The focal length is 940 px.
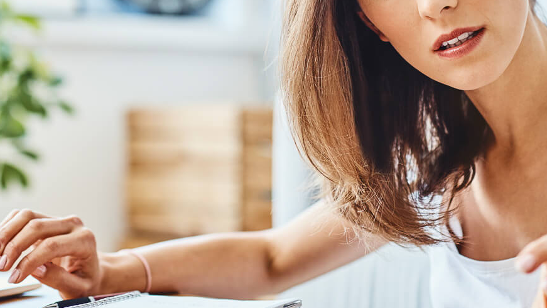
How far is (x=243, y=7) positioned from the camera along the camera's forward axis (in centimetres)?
336

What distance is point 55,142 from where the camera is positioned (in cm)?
304

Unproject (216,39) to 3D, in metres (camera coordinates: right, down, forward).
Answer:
(-0.20, -0.40, 3.28)

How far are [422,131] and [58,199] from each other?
83.4 inches

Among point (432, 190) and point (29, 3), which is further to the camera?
point (29, 3)

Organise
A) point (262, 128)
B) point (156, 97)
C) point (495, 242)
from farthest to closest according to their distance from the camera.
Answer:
point (156, 97) > point (262, 128) > point (495, 242)

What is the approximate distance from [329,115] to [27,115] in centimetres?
166

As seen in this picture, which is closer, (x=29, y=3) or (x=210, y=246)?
(x=210, y=246)

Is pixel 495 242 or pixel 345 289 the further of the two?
pixel 345 289

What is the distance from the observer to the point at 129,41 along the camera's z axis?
3102 millimetres

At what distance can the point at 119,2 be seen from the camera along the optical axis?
3.33 metres

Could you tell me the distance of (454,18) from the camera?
0.88 m

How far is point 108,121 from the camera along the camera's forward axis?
3132 mm

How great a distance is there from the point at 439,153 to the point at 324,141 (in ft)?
0.49

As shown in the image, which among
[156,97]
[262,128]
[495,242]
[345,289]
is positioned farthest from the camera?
[156,97]

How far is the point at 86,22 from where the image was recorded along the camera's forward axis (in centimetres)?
301

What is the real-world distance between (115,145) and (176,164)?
0.32 meters

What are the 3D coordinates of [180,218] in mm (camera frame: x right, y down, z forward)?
(-280, 194, 2914)

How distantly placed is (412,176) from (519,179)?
0.49 feet

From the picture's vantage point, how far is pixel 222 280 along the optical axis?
3.59 ft

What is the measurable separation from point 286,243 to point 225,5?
2.37 m

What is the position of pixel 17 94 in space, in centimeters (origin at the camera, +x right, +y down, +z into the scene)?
(-63, -15, 238)

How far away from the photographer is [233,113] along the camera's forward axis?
8.78ft
